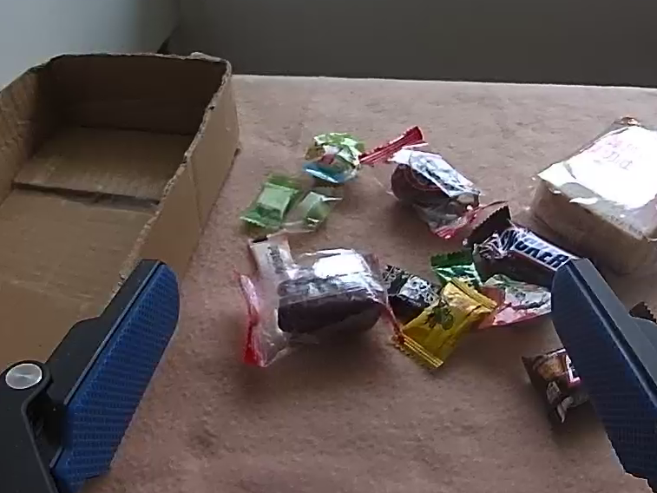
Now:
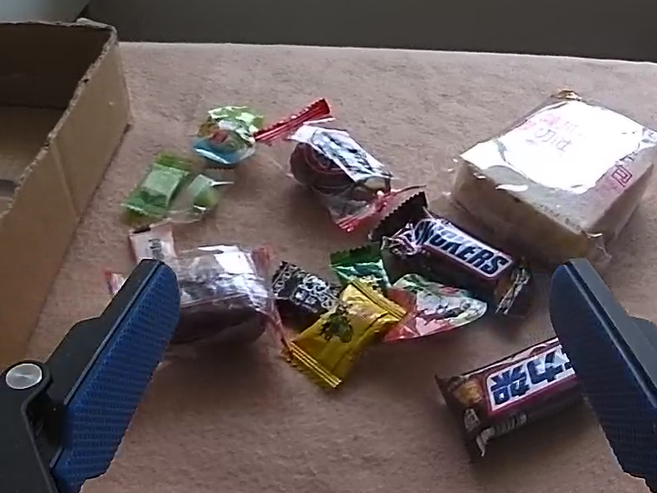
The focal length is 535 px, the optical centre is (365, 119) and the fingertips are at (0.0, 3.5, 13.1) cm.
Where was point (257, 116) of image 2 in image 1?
[358, 142]
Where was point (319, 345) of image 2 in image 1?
[424, 333]
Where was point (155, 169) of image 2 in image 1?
[268, 187]
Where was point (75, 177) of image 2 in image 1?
[201, 193]
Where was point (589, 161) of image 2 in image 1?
[649, 177]
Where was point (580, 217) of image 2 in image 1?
[641, 224]
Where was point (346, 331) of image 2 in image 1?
[448, 320]
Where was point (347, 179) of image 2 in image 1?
[443, 195]
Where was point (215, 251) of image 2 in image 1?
[333, 254]
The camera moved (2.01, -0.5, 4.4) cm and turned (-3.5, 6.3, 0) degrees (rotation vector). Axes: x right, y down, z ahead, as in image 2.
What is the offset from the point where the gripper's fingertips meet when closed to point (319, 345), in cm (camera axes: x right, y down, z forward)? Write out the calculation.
Same point in image 1: (424, 333)
Lens distortion: significant, but it mostly cancels in the depth
Corrected for the turn = (424, 333) rotated by (3.5, -6.3, 0) degrees = (364, 295)
Disparity in y = 295 - 345 = -50 px
Pixels from centre = 295 - 119 = 176 px
Depth = (focal length × move down - pixels from centre × move ahead) / disparity = (535 × (-0.5) - 176 × 4.4) / (-50) = (-267.5 - 774.4) / (-50) = -1041.9 / (-50) = 20.8 cm
Right of the camera ≈ -1.9 cm
Down from the camera ≈ 9.4 cm
Offset = (right, down, depth) - fingertips = (-1.9, 9.4, 20.8) - (0.0, 3.5, 13.1) = (-1.9, 5.9, 7.7) cm
Between the fingers? no
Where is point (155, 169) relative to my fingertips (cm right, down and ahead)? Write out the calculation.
Same point in image 1: (268, 187)
Lens distortion: too large to triangulate
Estimated depth ≈ 28.4 cm
Right of the camera ≈ -11.8 cm
Down from the camera ≈ 2.8 cm
Offset = (right, down, depth) - fingertips = (-11.8, 2.8, 28.4) - (0.0, 3.5, 13.1) = (-11.8, -0.7, 15.3) cm
Between the fingers? no
